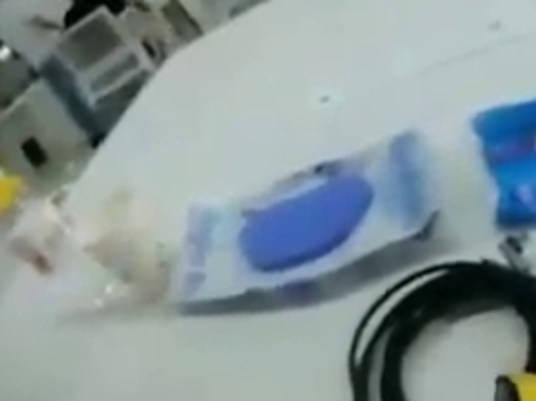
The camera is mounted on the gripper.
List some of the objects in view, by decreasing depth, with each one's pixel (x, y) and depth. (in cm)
white chair: [109, 65]; 286.7 cm
clear plastic bag: [111, 258]; 39.3 cm
blue white wipes pack: [326, 220]; 32.6 cm

